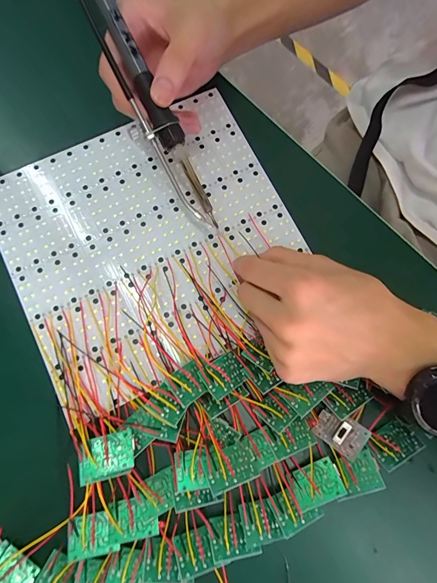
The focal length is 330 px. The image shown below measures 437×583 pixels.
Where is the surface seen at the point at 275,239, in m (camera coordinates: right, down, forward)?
(0.049, -0.044, 0.293)

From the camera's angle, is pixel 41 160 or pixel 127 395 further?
pixel 41 160

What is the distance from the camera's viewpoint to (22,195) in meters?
0.297

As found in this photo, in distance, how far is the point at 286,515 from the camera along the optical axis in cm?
22.2

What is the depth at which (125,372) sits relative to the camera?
258 millimetres

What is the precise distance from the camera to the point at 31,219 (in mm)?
292

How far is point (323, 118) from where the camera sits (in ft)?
3.968

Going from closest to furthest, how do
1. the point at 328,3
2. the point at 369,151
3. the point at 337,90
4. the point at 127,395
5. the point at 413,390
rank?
1. the point at 413,390
2. the point at 127,395
3. the point at 328,3
4. the point at 369,151
5. the point at 337,90

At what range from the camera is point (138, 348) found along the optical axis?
0.266 m

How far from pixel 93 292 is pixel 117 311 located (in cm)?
2.7

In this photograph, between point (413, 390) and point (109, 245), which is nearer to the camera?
point (413, 390)

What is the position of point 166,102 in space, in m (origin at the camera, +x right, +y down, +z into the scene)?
(-0.038, -0.137, 0.250)

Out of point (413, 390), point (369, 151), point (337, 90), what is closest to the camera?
point (413, 390)

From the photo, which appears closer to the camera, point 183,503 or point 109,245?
point 183,503

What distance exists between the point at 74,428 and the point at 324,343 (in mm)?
194

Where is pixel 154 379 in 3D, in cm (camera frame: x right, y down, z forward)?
(-5.1, 7.0, 25.9)

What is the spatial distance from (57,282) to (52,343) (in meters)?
0.051

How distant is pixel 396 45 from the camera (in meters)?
1.392

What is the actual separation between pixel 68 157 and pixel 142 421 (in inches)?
9.49

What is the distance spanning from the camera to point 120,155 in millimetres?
310

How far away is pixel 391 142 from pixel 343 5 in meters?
0.150

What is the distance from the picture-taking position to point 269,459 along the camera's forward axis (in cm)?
23.3

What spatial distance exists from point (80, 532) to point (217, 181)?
297mm
